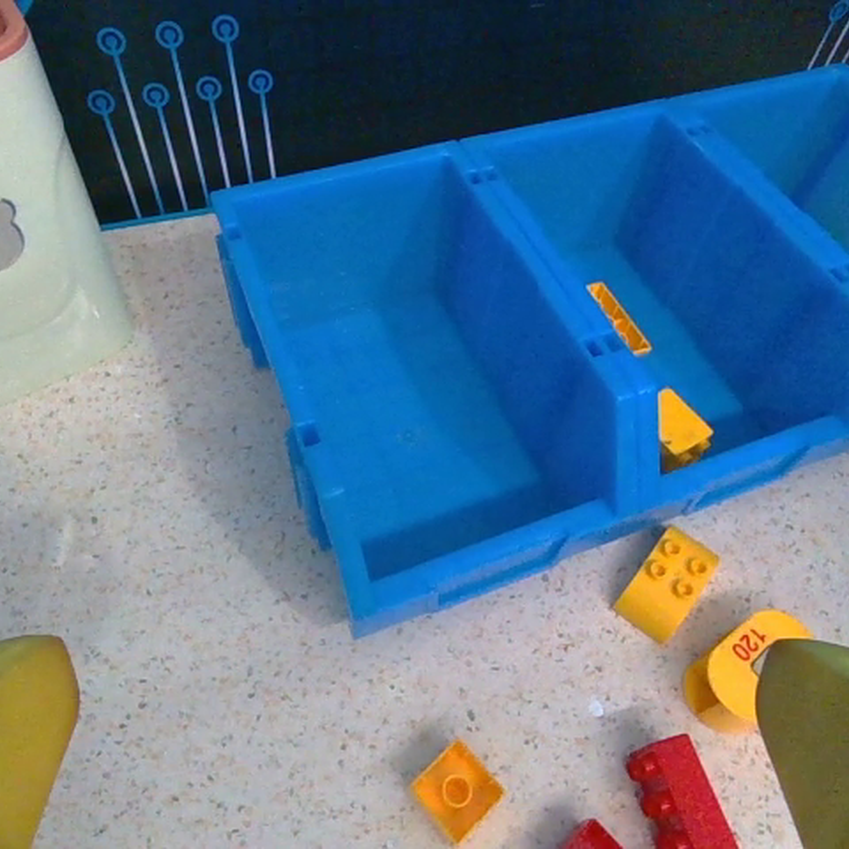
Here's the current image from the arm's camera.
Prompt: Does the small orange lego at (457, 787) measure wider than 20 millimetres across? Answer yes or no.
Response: yes

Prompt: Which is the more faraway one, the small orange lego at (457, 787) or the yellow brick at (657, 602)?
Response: the yellow brick

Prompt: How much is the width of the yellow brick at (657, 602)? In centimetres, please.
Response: 3.2 centimetres

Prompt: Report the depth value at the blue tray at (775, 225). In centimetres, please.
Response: 39.0 centimetres

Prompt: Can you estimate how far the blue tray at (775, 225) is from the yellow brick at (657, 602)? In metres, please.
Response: 0.223 metres

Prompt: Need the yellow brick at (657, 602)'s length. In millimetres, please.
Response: 58 millimetres

